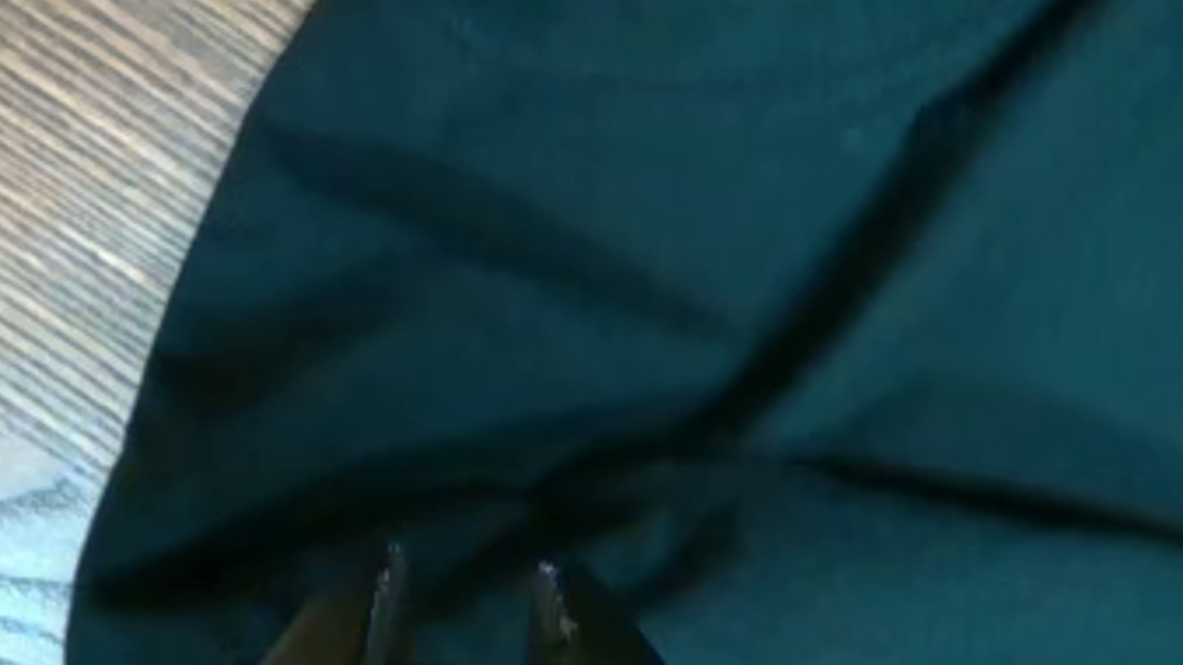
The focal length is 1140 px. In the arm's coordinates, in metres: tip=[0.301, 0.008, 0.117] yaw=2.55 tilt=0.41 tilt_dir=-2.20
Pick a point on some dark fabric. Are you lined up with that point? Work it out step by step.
Dark fabric: pixel (897, 232)
Spot straight below the gripper: (460, 353)
Gap right in the picture ~ 0.080 m
Gap up in the picture ~ 0.023 m
Picture right, in the arm's axes = (cos(yaw), sin(yaw)) = (cos(2.55), sin(2.55)) = (-0.830, 0.558)
Picture up, in the arm's axes = (-sin(yaw), cos(yaw)) = (-0.558, -0.830)
Move = gap right * picture right + gap up * picture up = 0.080 * (-0.830, 0.558) + 0.023 * (-0.558, -0.830) = (-0.079, 0.026) m
Goal = tip + move = (0.301, 0.008) + (-0.079, 0.026) = (0.222, 0.034) m
Length of the move = sqrt((-0.079)**2 + 0.026**2) = 0.083 m
Lined up (within 0.02 m)? 0.083 >= 0.02, so no
